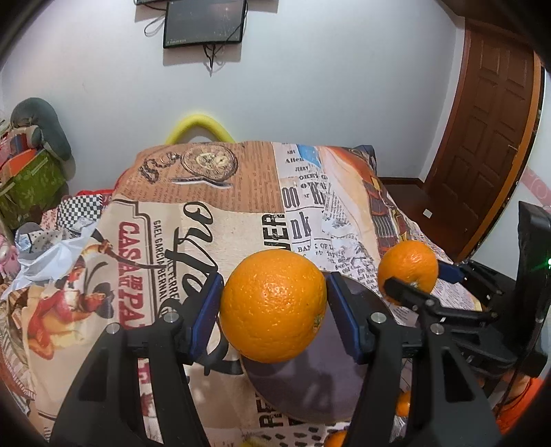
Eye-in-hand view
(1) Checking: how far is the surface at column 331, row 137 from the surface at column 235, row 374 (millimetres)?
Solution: They're about 1431 millimetres apart.
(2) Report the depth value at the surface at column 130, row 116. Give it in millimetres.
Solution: About 854 millimetres.
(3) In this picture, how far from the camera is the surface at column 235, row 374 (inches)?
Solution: I'd say 6.8 inches.
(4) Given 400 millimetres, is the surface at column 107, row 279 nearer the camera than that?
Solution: Yes.
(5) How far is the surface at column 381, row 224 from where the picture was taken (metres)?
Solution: That's 0.382 metres.
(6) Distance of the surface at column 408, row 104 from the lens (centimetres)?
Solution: That's 125.0 centimetres.
